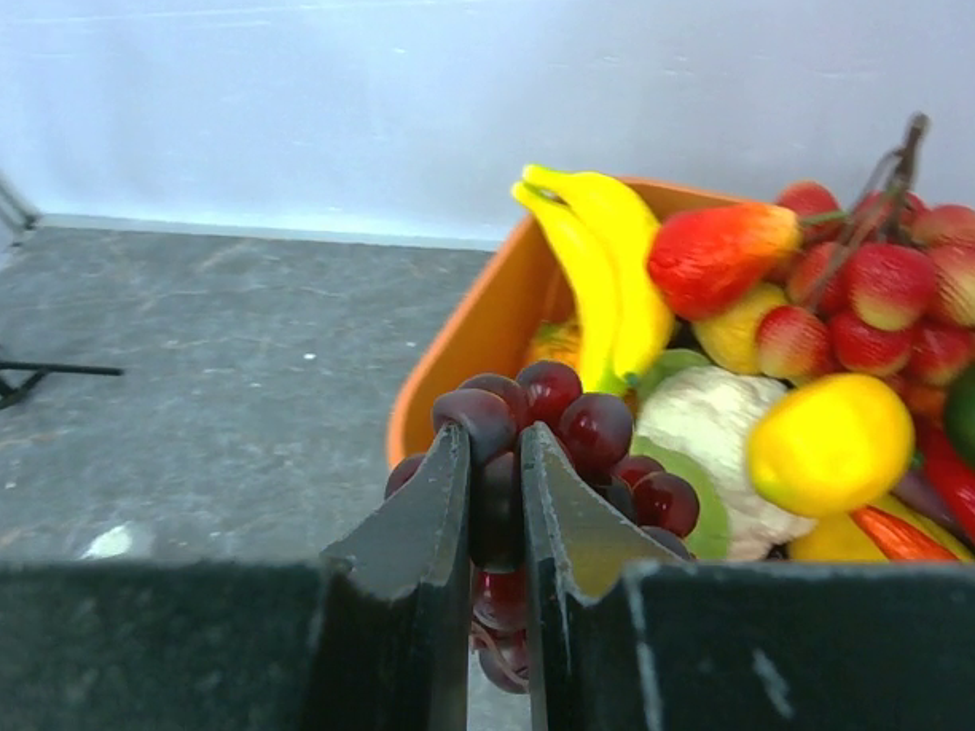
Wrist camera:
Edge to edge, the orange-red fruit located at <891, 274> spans 1.5 inches.
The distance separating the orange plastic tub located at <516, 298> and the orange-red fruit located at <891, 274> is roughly 8.9 inches.
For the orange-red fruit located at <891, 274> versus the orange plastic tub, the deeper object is the orange plastic tub.
